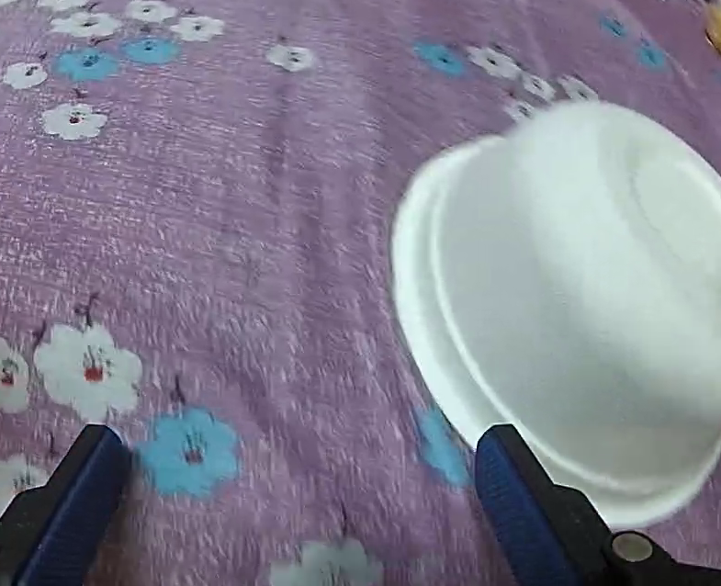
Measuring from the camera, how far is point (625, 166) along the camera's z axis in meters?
0.135

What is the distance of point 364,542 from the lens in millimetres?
125

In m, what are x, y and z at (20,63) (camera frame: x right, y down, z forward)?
(-0.122, -0.084, 0.166)

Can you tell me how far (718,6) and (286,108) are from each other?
18.83 inches

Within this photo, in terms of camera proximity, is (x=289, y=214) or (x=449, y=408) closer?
(x=449, y=408)

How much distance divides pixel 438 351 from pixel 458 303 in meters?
0.014

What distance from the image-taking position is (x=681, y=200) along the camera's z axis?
0.460 ft

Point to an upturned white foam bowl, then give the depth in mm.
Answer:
[579,297], 122 mm

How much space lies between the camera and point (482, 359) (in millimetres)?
143

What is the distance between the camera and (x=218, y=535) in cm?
11.5

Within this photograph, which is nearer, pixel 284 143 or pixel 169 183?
pixel 169 183

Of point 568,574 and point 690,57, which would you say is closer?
point 568,574

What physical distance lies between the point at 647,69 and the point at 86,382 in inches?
13.70

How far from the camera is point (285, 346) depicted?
14.4cm

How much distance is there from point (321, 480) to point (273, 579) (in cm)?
2.7

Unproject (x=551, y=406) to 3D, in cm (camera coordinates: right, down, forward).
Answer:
(4.8, 2.8, 13.4)

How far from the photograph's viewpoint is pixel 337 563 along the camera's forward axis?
4.73 inches

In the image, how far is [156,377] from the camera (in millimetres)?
129
